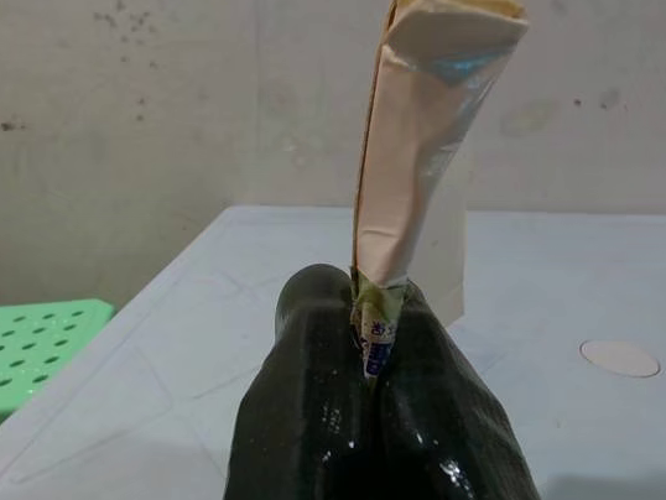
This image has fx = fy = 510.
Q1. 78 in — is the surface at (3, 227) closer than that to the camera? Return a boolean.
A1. true

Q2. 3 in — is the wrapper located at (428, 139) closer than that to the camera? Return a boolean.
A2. true

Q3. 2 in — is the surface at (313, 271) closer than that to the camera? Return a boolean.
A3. false

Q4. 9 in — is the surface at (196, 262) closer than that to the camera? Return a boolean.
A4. false

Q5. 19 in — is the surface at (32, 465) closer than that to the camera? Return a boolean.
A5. true

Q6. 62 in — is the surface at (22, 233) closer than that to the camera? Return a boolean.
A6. true

